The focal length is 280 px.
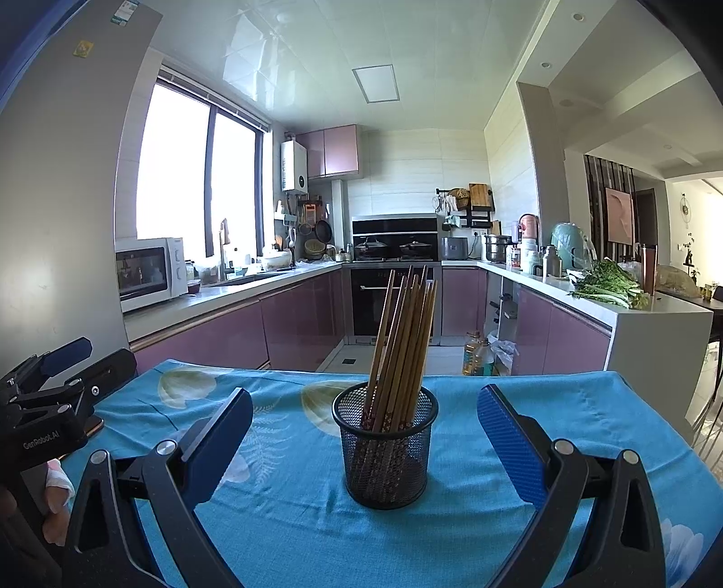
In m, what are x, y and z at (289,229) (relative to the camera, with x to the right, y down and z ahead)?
(-0.714, -0.800, 2.534)

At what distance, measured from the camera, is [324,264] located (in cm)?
239.1

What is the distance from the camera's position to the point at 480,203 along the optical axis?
2.61 meters

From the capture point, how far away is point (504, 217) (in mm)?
2296

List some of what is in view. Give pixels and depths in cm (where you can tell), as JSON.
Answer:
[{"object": "blue flowered tablecloth", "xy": [289, 511], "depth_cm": 20.3}, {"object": "black mesh cup", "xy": [385, 446]}, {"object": "microwave", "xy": [149, 272], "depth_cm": 79.3}, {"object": "oven", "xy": [393, 299]}]

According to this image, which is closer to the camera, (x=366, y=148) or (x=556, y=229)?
(x=556, y=229)

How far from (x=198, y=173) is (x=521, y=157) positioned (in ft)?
7.82

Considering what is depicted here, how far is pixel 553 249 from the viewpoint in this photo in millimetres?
1142

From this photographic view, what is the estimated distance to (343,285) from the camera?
8.521 ft

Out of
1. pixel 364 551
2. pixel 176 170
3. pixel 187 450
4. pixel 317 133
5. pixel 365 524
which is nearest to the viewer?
pixel 187 450

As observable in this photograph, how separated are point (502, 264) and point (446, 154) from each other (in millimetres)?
1550

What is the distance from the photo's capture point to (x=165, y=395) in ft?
1.28

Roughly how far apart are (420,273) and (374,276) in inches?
17.07

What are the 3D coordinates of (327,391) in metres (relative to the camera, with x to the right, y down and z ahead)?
(-0.055, 0.119, 0.410)

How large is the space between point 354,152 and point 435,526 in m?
3.00

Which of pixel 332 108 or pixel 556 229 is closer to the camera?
pixel 556 229

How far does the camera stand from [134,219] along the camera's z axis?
3.060 feet

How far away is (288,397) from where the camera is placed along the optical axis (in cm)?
39.5
